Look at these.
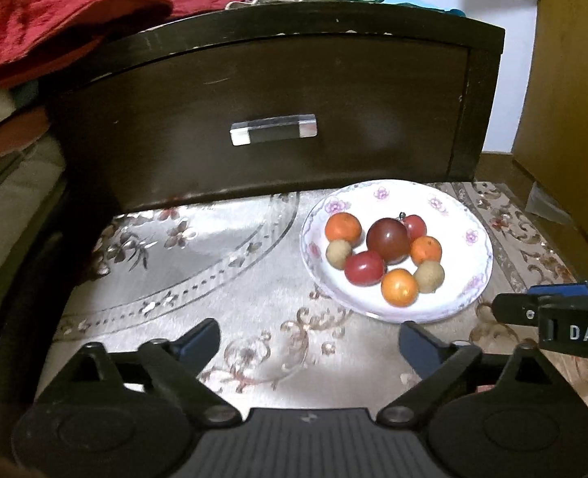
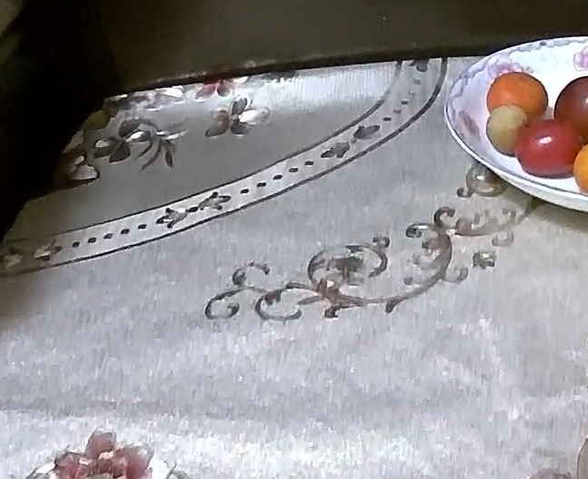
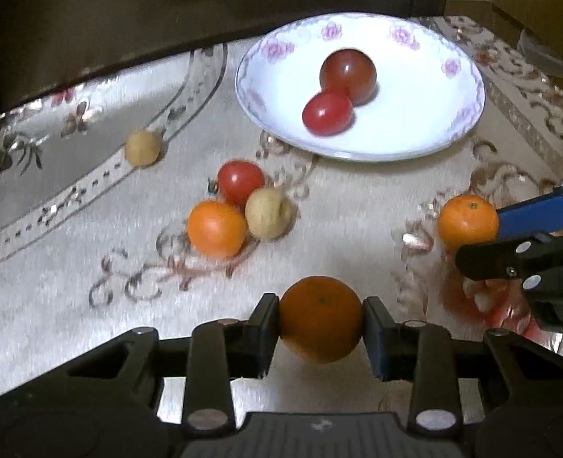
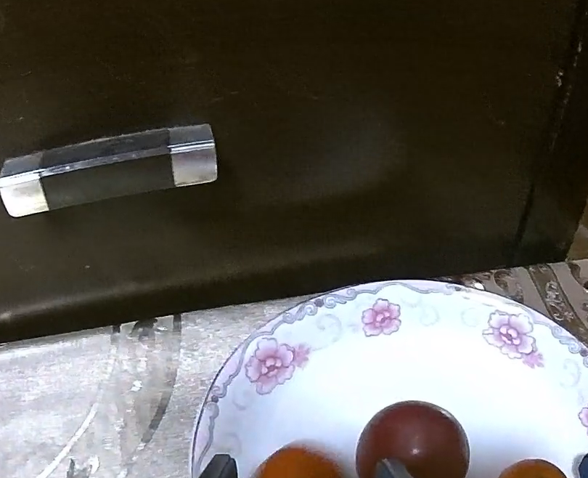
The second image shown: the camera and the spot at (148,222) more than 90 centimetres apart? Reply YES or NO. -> NO
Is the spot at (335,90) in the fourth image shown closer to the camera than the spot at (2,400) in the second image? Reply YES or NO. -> YES
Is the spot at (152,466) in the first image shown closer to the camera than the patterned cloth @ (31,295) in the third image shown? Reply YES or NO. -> YES
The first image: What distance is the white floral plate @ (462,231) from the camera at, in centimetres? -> 27.6
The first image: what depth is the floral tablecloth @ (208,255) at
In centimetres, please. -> 31.4
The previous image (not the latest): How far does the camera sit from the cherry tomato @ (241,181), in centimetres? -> 22.3
